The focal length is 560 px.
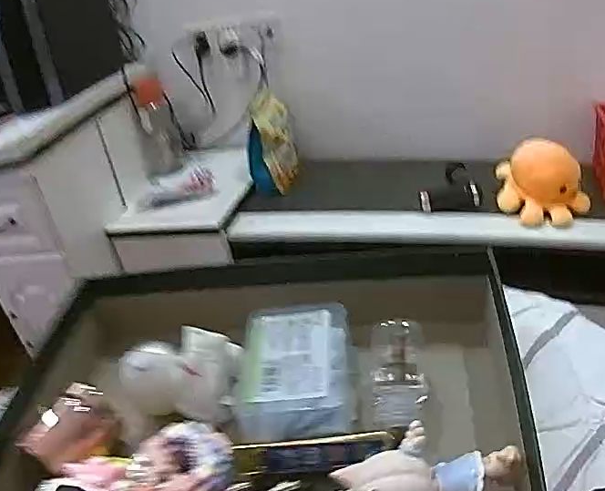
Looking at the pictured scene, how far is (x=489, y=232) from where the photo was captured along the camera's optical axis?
3.319 ft

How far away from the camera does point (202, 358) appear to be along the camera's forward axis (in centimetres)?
29.3

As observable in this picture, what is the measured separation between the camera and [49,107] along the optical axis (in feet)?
3.815

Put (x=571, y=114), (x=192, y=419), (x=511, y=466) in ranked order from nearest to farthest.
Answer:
(x=511, y=466), (x=192, y=419), (x=571, y=114)

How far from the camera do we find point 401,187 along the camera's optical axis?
122.2cm

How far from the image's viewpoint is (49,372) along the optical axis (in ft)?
1.053

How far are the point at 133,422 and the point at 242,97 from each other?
1168 millimetres

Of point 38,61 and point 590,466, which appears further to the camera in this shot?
point 38,61

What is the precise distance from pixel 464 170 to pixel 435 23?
34.7 cm

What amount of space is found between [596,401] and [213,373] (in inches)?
8.44

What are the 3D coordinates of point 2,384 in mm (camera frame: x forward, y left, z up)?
(1496, 918, -388)

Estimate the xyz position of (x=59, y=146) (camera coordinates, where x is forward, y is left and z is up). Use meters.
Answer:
(1.094, 0.506, 0.221)

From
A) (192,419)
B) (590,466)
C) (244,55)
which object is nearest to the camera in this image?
(590,466)

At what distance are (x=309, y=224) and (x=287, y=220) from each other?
56 mm

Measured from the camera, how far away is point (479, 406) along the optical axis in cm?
29.0

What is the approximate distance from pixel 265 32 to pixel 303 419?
1.192 meters

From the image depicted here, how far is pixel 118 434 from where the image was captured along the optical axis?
29.0cm

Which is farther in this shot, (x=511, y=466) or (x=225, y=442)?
(x=225, y=442)

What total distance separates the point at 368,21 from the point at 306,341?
108.9 centimetres

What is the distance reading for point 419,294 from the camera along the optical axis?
345mm

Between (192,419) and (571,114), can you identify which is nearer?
(192,419)

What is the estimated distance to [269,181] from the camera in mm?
1282

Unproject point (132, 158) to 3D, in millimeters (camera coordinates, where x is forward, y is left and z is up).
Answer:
(1338, 417, 224)
